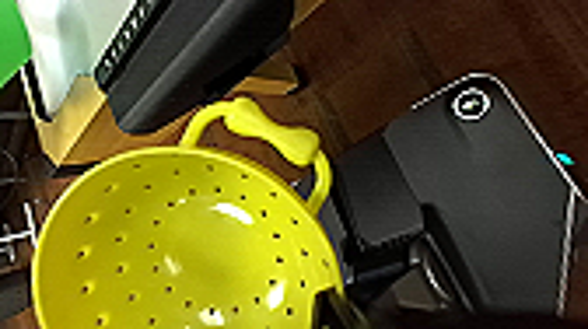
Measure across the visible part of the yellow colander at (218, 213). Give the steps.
True size ≈ 12.2 cm
Edge pixels: (54, 213), (316, 213)
Apparent size = 316 - 54 = 262 px
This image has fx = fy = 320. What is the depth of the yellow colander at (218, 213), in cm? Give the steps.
Depth = focal length · true size / apparent size = 320 · 12.2 / 262 = 14.9 cm
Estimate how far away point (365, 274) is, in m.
0.61
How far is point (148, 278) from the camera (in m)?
0.16
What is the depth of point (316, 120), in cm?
108.1
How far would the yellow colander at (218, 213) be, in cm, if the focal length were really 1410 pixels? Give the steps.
Depth = focal length · true size / apparent size = 1410 · 12.2 / 262 = 65.7 cm
